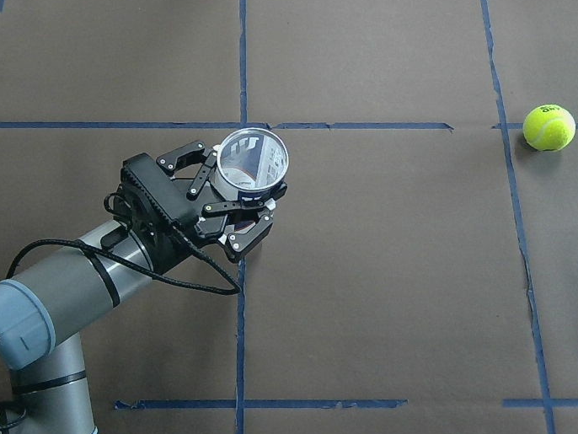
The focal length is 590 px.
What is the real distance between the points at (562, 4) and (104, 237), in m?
0.859
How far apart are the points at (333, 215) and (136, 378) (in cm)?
35.0
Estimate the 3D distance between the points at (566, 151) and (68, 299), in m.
0.748
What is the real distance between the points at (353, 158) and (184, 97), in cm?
27.6
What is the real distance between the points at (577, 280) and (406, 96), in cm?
36.0
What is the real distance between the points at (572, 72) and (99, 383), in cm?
84.9
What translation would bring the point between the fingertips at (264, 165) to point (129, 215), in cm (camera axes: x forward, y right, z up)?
-12.3, -12.8, -5.3
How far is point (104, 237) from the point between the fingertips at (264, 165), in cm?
20.8
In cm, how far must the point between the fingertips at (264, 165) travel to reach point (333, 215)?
21.5
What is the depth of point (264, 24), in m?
0.965
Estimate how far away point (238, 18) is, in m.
0.971
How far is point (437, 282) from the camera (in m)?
0.816
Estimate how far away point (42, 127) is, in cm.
89.3
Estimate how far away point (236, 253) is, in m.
0.606
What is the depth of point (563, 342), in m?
0.788
